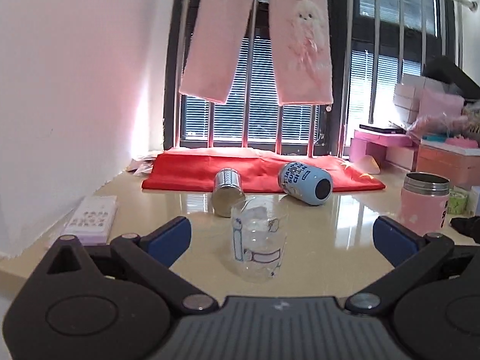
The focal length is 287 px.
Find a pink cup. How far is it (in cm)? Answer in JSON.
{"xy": [425, 207], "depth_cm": 39.0}
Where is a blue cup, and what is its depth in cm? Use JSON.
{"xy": [304, 184], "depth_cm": 60.4}
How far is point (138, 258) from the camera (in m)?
0.078
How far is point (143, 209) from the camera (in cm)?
52.5
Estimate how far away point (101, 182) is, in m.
0.621
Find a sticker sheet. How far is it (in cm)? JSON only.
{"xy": [91, 218], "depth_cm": 42.7}
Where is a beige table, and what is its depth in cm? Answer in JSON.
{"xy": [341, 237], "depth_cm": 46.8}
